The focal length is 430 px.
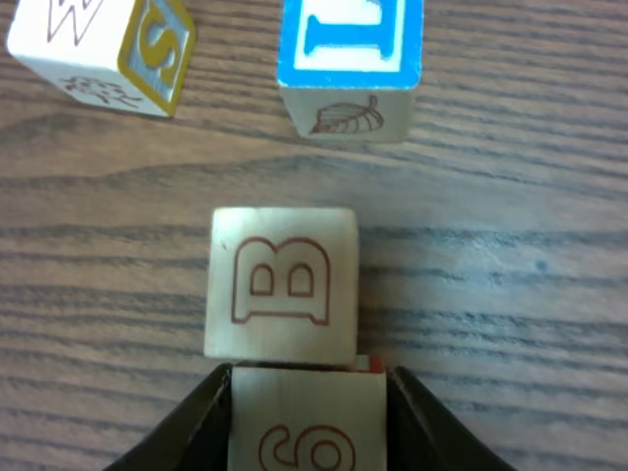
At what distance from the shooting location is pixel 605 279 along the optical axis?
10.3 centimetres

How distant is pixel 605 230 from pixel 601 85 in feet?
0.127

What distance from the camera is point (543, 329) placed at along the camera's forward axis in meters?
0.103

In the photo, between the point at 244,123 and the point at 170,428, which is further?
the point at 244,123

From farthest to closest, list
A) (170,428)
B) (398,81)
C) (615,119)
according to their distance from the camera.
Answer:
(615,119) > (398,81) > (170,428)

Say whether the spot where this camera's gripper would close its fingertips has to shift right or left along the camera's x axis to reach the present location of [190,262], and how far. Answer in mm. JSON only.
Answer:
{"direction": "left", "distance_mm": 33}

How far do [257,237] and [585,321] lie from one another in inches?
3.19

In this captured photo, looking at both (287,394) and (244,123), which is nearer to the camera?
(287,394)

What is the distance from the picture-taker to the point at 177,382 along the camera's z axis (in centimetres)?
11.2

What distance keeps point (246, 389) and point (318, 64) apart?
6.7 cm

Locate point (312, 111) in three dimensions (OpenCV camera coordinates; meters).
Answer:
(0.000, -0.029, 0.099)

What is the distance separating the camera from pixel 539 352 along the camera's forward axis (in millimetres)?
102

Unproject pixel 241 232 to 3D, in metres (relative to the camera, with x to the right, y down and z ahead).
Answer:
(-0.015, -0.001, 0.085)

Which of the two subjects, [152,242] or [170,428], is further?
[152,242]

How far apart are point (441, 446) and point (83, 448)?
0.099 metres

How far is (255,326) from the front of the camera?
8.2 centimetres

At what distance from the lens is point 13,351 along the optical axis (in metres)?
0.120

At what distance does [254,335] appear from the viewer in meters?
0.082

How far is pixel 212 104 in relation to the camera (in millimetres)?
124

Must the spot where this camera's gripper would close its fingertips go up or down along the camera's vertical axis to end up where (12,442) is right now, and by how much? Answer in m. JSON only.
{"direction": "down", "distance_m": 0.023}

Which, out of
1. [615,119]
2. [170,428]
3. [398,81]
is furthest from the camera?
[615,119]

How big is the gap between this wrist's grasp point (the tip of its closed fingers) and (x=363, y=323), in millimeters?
22

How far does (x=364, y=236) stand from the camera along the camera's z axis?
112 millimetres

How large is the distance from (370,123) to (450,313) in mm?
51

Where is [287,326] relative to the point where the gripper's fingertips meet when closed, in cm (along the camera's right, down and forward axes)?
(-0.4, -1.7, -1.4)

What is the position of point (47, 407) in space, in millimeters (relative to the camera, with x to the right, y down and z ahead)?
(-74, 48, 116)

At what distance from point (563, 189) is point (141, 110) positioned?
117 mm
